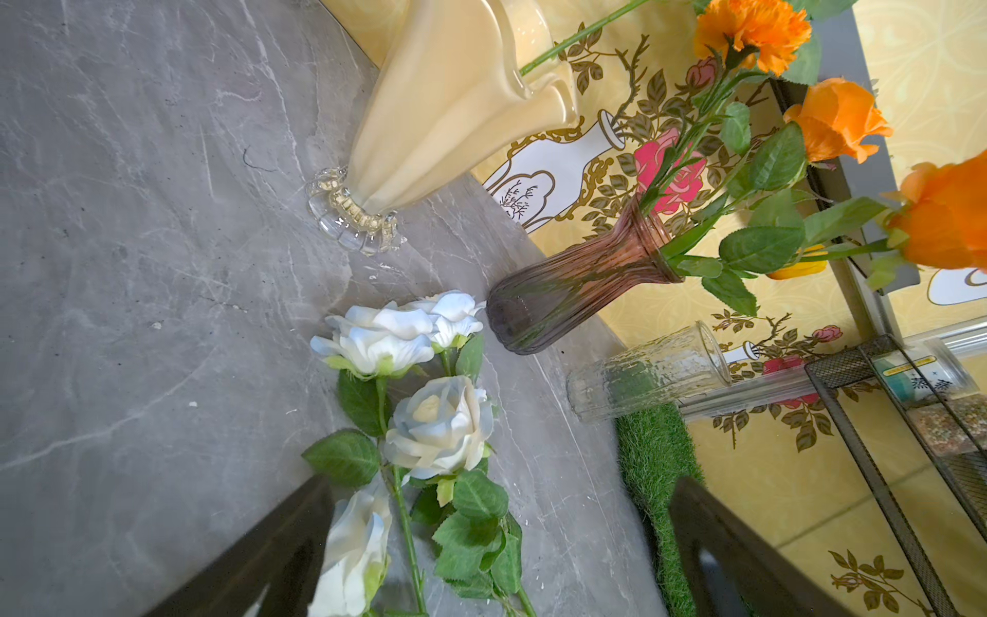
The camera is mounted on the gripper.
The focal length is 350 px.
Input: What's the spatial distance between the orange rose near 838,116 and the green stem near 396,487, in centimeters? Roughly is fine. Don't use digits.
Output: Forty-six centimetres
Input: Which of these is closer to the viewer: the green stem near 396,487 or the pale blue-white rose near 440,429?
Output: The pale blue-white rose
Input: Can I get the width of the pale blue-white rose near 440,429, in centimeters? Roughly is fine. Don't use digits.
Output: Eight centimetres
